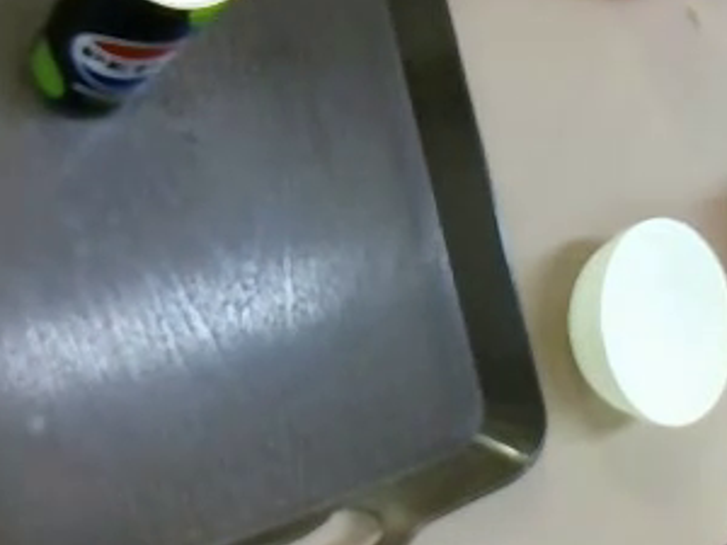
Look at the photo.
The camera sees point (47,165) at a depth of 13.2 inches.
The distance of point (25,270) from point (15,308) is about 0.6 inches.
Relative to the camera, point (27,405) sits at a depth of 12.7 inches.
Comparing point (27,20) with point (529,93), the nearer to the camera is point (27,20).
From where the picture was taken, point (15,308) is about 12.8 inches away.
